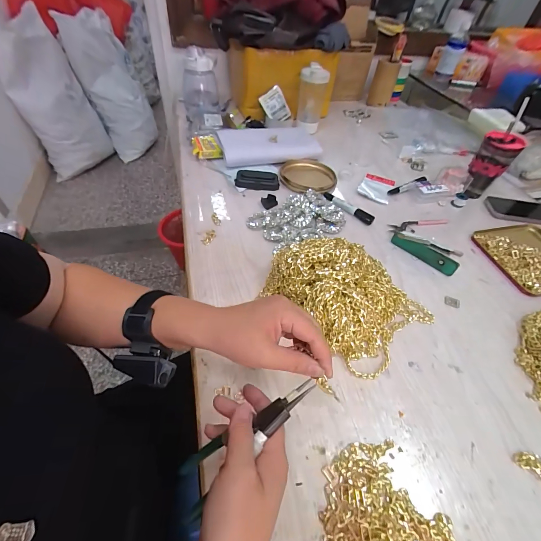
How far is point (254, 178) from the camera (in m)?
0.706
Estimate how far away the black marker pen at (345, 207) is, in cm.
68.3
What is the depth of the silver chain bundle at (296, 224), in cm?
63.9
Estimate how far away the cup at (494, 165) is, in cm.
72.2
